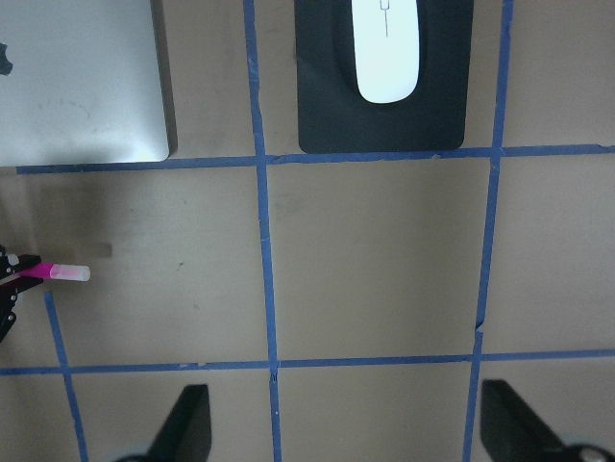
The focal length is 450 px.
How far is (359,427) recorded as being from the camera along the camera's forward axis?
556 millimetres

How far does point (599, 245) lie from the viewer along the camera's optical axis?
0.483 metres

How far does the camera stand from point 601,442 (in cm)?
56.5

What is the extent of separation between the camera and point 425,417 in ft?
1.809

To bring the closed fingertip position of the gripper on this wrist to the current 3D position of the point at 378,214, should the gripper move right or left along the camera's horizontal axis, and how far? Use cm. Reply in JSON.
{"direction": "right", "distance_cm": 6.1}

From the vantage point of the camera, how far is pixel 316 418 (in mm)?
551

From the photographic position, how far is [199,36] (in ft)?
1.371

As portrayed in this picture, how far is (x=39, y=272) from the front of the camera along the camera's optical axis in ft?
1.455

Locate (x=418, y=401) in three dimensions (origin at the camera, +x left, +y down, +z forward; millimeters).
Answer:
(-133, 208, 545)

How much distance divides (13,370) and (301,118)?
0.450m

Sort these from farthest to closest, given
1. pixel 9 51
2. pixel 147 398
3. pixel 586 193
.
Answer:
pixel 147 398, pixel 586 193, pixel 9 51

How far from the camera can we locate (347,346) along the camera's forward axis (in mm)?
521

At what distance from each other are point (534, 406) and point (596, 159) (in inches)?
11.96

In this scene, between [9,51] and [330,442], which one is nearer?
[9,51]

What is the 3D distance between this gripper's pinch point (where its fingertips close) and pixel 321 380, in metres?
0.394

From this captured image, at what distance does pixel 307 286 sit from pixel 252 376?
0.442 ft

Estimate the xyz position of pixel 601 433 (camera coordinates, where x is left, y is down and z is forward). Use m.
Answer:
(-0.369, 0.256, 0.560)

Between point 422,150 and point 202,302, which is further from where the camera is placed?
point 202,302

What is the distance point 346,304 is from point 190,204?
203 mm

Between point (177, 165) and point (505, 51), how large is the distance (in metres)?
0.339

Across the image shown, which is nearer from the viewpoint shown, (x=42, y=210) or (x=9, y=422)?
(x=42, y=210)

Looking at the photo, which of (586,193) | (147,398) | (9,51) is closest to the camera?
(9,51)

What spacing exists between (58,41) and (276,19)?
0.666ft

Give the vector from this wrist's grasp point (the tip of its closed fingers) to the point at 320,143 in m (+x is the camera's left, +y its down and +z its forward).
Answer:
(0.001, -0.145, 0.288)

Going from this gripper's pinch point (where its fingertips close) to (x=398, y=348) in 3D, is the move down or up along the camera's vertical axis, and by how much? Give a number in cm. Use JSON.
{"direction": "down", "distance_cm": 8.0}

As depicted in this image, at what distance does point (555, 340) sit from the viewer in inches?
20.43

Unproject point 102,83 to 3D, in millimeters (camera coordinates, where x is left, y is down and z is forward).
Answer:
(196, -140, 423)
